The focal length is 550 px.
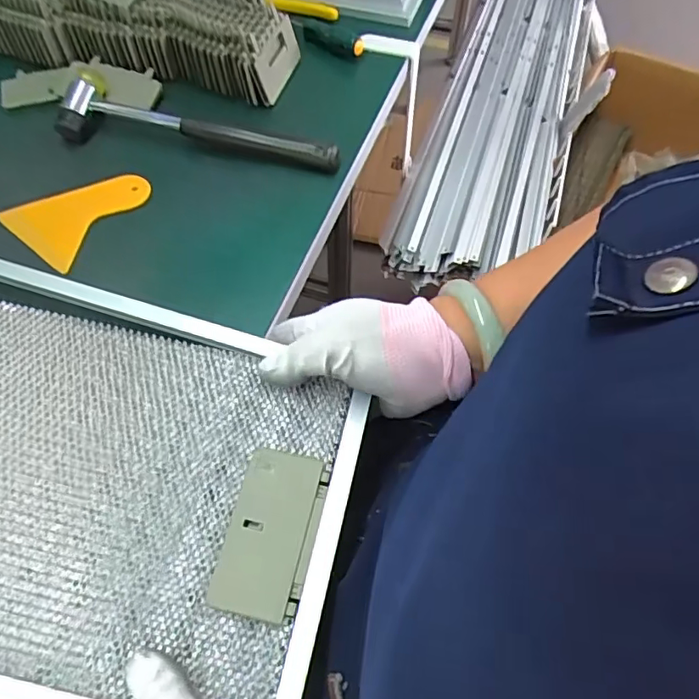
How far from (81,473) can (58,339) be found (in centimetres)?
9.1

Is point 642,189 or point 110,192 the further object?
point 110,192

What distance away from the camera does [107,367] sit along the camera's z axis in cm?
34.5

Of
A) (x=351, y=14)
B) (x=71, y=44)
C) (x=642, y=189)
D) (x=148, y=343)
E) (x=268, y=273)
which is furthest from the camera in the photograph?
(x=351, y=14)

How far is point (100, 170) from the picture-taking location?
1.522 ft

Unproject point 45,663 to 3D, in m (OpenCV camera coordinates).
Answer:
(-0.145, 0.150, 0.265)

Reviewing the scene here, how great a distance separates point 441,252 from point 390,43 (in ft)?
0.71

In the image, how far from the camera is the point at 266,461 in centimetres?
31.5

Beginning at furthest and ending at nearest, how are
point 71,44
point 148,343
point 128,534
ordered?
point 71,44
point 148,343
point 128,534

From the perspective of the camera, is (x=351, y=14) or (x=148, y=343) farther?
(x=351, y=14)

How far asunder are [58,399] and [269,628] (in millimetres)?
182

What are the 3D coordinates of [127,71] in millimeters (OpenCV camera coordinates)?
(-201, -252, 502)

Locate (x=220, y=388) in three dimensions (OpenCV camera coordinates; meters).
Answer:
(-0.079, 0.024, 0.342)

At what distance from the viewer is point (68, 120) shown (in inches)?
18.01

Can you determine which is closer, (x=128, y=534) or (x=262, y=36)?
(x=128, y=534)

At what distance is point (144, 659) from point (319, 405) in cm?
15.6

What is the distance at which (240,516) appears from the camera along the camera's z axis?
299 mm

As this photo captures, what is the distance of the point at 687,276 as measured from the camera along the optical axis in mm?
168

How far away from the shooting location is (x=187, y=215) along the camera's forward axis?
0.44 m

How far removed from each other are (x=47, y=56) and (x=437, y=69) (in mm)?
1531

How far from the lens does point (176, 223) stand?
1.425 ft

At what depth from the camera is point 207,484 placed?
1.028ft

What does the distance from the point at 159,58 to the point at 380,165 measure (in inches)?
39.85
